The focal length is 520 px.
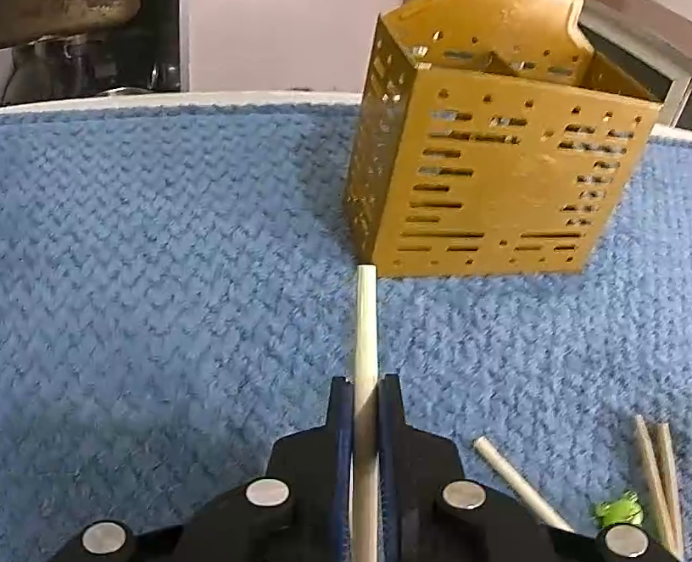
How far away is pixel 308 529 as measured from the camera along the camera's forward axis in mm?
71

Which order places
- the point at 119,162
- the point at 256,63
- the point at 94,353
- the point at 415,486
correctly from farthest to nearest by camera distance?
the point at 256,63, the point at 119,162, the point at 94,353, the point at 415,486

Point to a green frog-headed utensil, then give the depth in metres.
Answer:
(619, 509), 0.205 metres

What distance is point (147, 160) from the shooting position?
0.35 meters

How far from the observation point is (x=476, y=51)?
283mm

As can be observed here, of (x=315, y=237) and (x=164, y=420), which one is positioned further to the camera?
(x=315, y=237)

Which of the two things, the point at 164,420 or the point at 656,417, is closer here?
the point at 164,420

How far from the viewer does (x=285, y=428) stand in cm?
22.8

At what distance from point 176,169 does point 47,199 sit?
0.09 metres

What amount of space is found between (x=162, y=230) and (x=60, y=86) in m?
1.21

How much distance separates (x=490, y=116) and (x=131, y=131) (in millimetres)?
276

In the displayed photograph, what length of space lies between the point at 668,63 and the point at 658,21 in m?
0.27

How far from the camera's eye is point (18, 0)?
776 millimetres

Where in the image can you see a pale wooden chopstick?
(365, 319)

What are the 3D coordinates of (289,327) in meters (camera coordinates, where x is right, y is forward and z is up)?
(-0.029, 0.267, -0.024)

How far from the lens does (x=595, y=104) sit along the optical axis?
0.769 feet

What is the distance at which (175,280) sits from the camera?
278 mm

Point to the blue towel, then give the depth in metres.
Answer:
(25, 319), 0.243 metres

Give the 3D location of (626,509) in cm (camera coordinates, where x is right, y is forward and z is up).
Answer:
(13.0, 20.3, -10.8)

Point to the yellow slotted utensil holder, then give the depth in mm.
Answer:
[500,175], 260 mm

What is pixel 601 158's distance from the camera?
262 millimetres
